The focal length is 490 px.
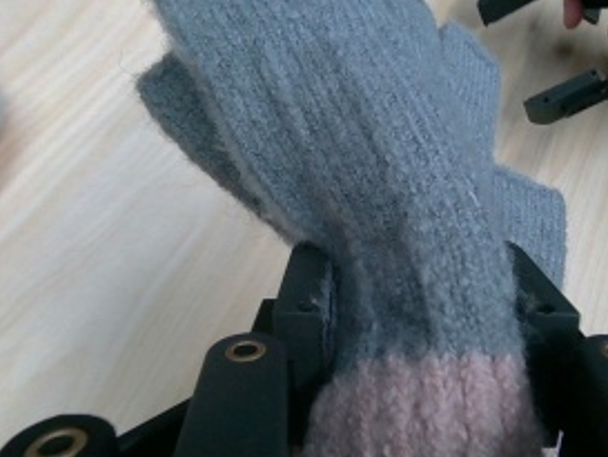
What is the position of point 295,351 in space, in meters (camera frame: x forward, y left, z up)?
(0.080, 0.001, -0.020)

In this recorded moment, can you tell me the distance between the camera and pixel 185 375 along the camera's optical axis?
210 mm

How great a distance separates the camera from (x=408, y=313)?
0.265 ft

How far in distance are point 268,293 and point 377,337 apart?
15.2 cm

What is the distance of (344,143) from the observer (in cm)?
8.8

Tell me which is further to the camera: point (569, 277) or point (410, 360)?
point (569, 277)

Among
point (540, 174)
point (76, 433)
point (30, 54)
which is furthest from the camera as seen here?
point (540, 174)

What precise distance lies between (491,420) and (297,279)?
4.0cm

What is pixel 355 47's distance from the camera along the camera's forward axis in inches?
3.61

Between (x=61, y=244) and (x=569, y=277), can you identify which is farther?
(x=569, y=277)

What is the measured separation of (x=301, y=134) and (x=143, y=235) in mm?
159

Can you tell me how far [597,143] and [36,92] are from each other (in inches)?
13.11

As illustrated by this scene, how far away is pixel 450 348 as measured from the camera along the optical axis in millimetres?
75

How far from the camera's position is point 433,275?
0.08 meters

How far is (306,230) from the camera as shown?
9.6cm

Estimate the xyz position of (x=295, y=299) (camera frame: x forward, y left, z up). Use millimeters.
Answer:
(82, 1, -12)

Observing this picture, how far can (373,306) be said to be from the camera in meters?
0.09

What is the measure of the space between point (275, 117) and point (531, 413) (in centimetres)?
6.8

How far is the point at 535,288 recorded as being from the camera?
0.08 metres

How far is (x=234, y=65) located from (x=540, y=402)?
80 mm

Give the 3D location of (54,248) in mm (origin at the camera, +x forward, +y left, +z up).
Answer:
(221, 106, -9)

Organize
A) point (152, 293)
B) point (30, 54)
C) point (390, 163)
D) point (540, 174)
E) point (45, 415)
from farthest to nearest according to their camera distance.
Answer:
point (540, 174), point (30, 54), point (152, 293), point (45, 415), point (390, 163)

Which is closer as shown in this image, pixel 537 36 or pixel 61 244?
pixel 61 244
